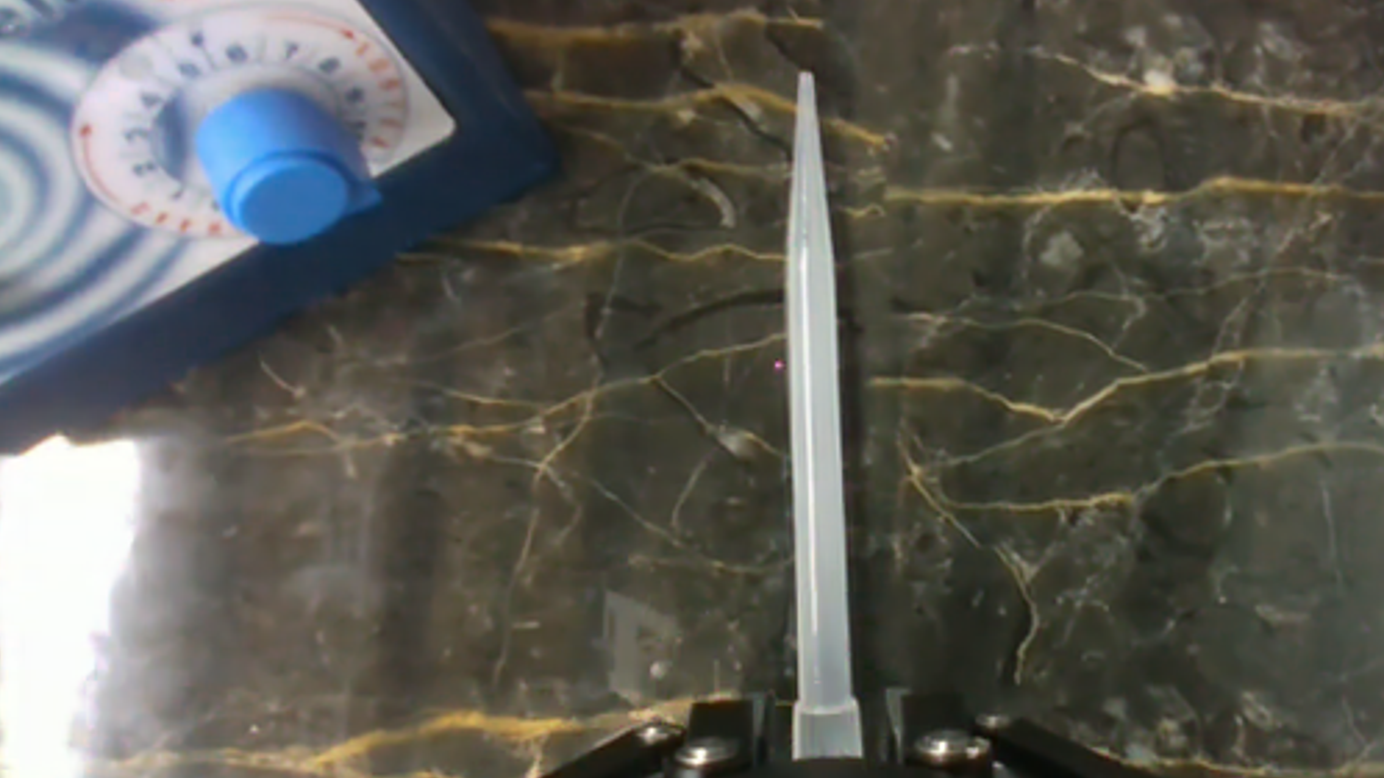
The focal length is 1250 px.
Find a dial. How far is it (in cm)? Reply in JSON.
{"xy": [290, 165], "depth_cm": 18.8}
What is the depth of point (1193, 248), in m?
0.278
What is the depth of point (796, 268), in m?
0.273
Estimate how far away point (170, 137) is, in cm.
19.4
